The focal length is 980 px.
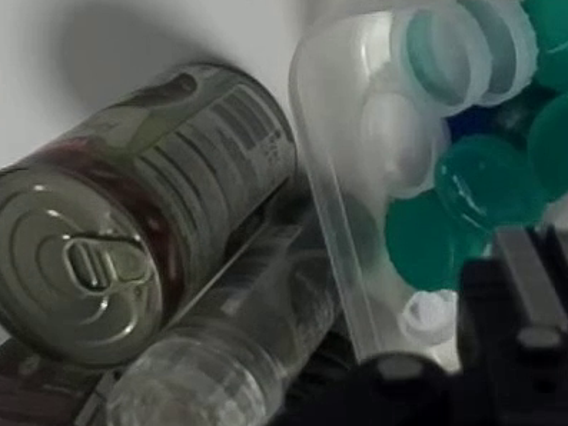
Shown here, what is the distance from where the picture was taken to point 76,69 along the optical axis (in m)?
0.418

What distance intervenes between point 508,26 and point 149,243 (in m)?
0.130

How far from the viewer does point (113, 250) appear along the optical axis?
308 millimetres

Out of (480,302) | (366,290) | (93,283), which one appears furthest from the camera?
(366,290)

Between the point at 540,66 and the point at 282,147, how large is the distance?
4.42 inches

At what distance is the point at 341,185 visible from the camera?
0.388 meters

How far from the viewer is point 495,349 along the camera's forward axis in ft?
0.404

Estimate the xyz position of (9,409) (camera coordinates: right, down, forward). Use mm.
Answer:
(-124, 89, 459)

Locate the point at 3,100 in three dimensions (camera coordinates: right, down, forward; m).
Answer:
(-0.123, -0.050, 0.443)

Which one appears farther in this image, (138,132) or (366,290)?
(366,290)

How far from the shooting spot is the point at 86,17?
15.96 inches

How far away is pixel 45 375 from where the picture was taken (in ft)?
1.542

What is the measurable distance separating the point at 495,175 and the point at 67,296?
0.481 feet

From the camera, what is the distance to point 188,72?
0.381m

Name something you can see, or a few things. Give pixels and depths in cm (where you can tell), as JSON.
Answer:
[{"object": "transparent bowl", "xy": [341, 129]}, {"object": "can", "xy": [138, 218], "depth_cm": 30.1}]

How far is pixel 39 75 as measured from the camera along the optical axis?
0.428 m

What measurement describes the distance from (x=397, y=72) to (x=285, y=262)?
0.256 ft

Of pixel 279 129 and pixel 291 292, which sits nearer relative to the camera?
pixel 291 292
